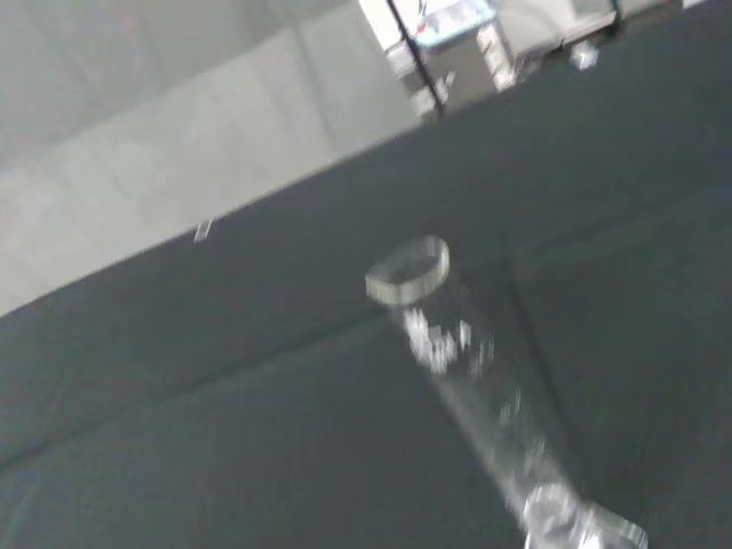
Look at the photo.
| more remote of the cylinder at (458, 343) and point (621, 531) | Point (621, 531). |
| point (391, 71) camera range | 73.2 inches. |
| point (636, 508) depth estimate | 13.5 inches. |
